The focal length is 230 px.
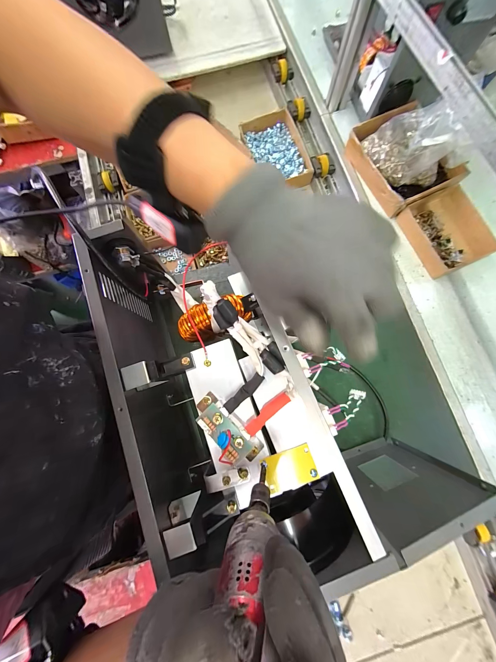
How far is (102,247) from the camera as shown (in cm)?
31.0

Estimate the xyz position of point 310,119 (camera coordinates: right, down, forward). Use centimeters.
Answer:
(17.1, -58.4, 63.9)

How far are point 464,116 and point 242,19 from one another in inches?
29.89

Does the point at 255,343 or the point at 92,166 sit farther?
the point at 92,166

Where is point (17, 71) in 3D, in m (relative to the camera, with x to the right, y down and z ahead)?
(-0.142, -0.160, 0.143)

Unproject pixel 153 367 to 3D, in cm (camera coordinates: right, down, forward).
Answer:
(-10.5, 4.1, 25.6)

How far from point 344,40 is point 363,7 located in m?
0.081

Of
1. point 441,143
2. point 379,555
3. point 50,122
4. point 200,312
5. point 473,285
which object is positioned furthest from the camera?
point 473,285

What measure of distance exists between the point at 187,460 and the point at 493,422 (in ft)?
1.950

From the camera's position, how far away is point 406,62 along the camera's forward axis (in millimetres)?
450

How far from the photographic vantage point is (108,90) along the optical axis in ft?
0.466

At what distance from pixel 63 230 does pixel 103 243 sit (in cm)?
87.3

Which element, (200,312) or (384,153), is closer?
(200,312)

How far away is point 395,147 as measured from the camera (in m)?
0.501

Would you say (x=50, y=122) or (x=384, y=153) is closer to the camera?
(x=50, y=122)

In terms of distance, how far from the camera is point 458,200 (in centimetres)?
52.5

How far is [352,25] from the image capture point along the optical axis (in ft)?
1.550

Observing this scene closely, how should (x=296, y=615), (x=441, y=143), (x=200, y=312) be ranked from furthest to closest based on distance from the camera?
(x=441, y=143), (x=200, y=312), (x=296, y=615)

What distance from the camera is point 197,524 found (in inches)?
9.11

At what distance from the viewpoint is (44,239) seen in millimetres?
926

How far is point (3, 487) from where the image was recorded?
143 mm

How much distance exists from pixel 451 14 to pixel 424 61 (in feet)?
0.603

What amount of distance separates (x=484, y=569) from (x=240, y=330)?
0.711 metres
